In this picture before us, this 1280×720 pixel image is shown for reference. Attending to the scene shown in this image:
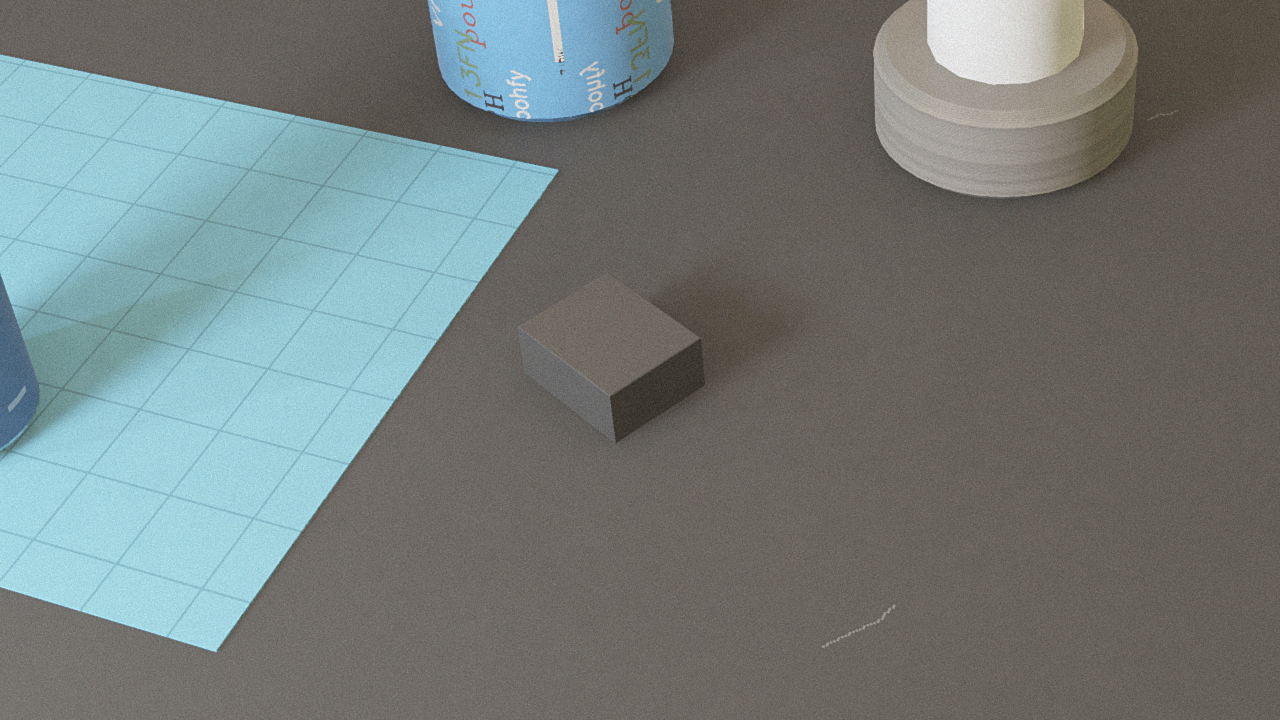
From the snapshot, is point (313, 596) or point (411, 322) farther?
point (411, 322)

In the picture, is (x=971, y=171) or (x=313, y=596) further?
(x=971, y=171)

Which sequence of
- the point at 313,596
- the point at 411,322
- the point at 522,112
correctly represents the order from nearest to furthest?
the point at 313,596
the point at 411,322
the point at 522,112

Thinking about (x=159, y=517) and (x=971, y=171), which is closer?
(x=159, y=517)

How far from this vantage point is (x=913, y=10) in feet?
2.545

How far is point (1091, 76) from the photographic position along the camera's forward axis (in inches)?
29.19

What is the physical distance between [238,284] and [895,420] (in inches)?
8.56

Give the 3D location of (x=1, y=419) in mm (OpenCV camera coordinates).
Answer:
(-188, 17, 696)

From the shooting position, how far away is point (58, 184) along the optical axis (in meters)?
0.802

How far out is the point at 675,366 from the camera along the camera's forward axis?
0.689 m

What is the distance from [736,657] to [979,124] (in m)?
0.203

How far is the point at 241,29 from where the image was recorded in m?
0.863

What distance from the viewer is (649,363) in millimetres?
684

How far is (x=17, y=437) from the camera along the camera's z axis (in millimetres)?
704

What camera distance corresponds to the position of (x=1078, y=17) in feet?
2.425

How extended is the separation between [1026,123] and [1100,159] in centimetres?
3.5

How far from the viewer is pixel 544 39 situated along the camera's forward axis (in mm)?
776

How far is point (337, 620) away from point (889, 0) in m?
0.328

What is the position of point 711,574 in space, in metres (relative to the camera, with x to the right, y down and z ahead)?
(0.020, 0.059, 0.647)

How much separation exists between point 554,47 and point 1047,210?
0.169 m

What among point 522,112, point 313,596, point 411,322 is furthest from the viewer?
point 522,112

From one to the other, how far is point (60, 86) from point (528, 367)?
24.2 centimetres

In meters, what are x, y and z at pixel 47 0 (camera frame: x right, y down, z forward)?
(-0.222, -0.135, 0.889)
